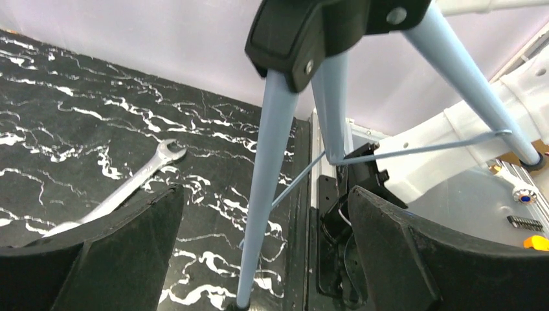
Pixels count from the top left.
Q1. Always grabbing the rightmost remaining item in view, which of the leg seen at (279, 98) or the silver wrench seen at (164, 157) gets picked second?
A1. The silver wrench

Q2. Does the silver wrench seen at (164, 157) fall inside the left half of the frame?
A2. Yes

Q3. To make 'the leg seen at (279, 98) is ___ the camera than the silver wrench seen at (164, 157)' false, which would you put in the blank, farther from or closer to?
A3. Farther from

Q4. In 'the silver wrench seen at (164, 157) is ___ the camera than the leg seen at (279, 98)', which phrase, closer to or farther from, would make the sentence wrong?
A4. Closer to

